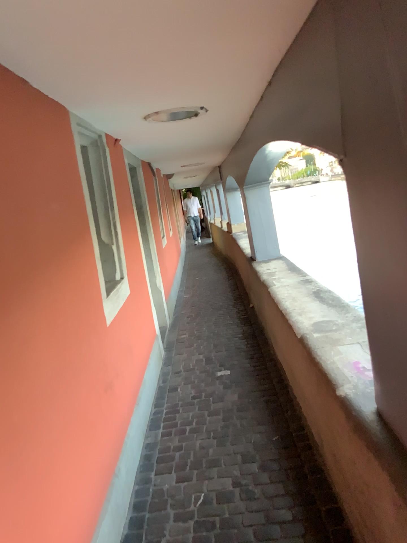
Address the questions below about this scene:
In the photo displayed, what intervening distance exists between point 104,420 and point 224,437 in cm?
86

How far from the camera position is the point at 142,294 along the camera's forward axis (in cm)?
372

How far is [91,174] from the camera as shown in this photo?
108 inches

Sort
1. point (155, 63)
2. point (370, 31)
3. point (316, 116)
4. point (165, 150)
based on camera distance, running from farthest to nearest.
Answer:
point (165, 150) → point (155, 63) → point (316, 116) → point (370, 31)

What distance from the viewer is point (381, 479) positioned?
132cm

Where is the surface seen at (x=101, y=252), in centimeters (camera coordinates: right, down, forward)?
(-65, -8, 290)

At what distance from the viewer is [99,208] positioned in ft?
9.50

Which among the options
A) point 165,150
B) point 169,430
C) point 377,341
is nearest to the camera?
point 377,341

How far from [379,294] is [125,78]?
1.31 metres

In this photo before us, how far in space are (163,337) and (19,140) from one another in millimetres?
3454

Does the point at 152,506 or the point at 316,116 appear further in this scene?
the point at 152,506

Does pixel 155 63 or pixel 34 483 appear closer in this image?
pixel 34 483

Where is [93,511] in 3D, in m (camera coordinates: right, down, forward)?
(-0.42, 0.95, 1.74)

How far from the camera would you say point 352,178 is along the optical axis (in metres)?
1.29

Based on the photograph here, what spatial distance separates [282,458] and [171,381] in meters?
1.44

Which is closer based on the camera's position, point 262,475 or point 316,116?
point 316,116

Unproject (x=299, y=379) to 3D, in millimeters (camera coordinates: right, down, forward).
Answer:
(548, 649, 2559)

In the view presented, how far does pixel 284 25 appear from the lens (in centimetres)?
155

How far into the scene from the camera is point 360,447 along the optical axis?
1534mm

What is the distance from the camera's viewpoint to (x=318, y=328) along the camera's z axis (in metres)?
2.45

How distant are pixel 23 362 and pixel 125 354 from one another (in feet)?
4.99

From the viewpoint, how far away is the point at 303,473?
2223 mm

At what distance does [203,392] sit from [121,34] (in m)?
2.58
